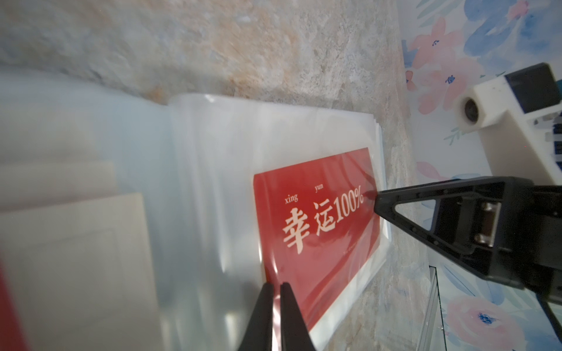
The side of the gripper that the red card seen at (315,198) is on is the right.
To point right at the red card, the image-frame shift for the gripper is up.
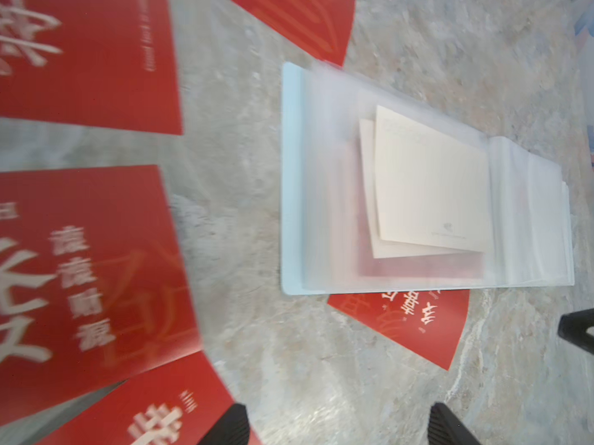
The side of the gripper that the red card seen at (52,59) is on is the left.
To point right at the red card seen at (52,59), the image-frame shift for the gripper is up.
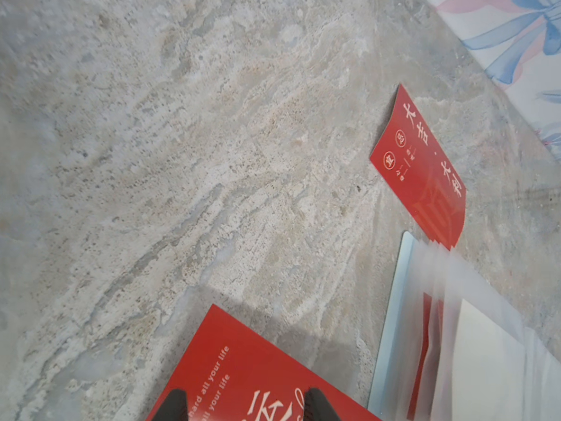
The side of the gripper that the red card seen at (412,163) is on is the right.
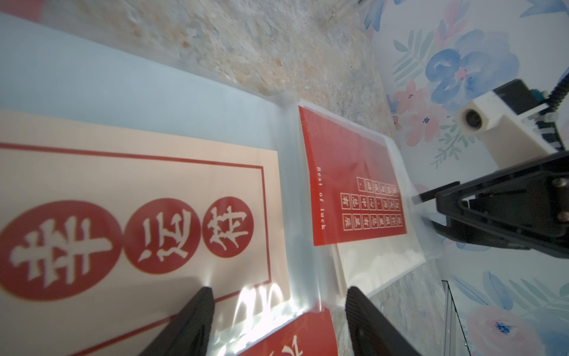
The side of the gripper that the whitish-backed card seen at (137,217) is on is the left.
